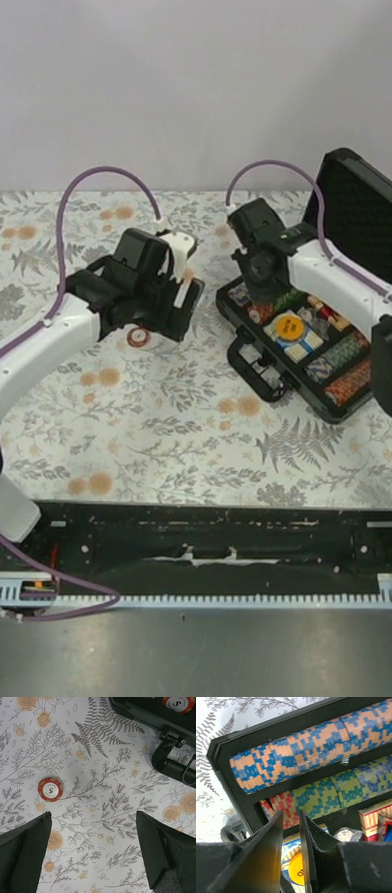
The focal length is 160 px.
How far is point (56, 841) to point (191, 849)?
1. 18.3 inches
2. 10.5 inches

2

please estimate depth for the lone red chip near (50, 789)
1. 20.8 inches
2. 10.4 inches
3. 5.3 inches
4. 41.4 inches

2

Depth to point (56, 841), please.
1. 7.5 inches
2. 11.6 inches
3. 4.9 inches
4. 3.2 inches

2

